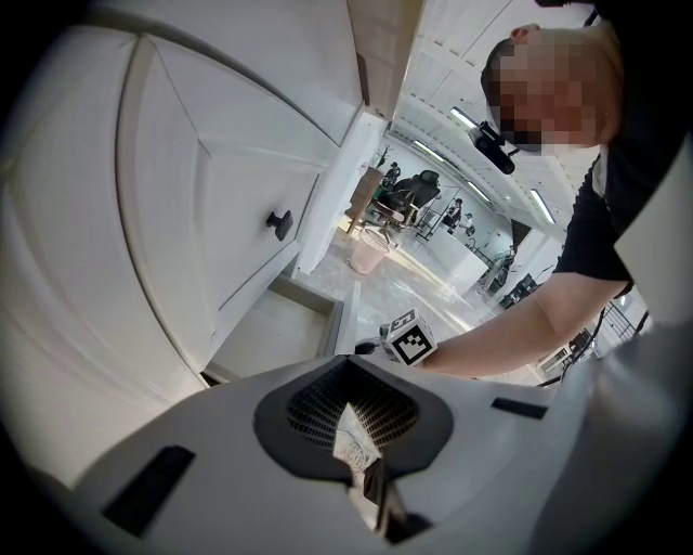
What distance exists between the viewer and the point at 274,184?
5.17 inches

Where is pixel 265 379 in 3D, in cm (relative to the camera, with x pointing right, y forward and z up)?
(-4.2, 7.1, -5.3)

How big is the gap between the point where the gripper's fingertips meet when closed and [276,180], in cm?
16.2

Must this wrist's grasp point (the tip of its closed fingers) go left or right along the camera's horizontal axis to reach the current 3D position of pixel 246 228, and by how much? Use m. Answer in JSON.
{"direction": "left", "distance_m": 0.094}

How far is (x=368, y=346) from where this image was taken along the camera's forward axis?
32.1 cm

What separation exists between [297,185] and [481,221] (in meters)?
6.755

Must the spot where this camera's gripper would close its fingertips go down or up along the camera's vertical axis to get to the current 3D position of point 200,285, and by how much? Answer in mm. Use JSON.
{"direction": "up", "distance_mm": 48}

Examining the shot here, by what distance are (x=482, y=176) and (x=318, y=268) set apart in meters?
6.915

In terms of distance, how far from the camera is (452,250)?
3.392 metres

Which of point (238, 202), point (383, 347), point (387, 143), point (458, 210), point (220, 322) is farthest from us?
point (387, 143)

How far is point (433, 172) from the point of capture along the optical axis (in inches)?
77.45

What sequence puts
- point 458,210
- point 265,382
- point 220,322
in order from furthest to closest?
point 458,210 > point 220,322 > point 265,382

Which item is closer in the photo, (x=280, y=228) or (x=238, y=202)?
(x=238, y=202)

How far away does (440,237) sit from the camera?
388.8cm

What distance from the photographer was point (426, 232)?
4.601m

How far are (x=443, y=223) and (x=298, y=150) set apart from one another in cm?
549.7

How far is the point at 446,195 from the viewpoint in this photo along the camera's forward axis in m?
4.481

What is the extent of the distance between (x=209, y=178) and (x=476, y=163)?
6.672m

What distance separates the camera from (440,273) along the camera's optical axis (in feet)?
8.765

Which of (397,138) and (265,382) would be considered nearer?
(265,382)

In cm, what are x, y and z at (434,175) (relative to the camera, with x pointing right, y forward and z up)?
(125.0, 196.3, 148.1)

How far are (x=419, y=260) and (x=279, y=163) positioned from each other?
278.7 centimetres

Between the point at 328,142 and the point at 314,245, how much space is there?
74.2cm

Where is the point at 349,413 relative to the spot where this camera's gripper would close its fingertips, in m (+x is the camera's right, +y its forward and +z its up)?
(-0.003, 0.423, -0.481)

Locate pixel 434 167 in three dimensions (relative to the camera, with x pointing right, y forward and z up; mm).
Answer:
(3156, 4864, 4015)

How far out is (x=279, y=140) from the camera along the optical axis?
3.75 inches
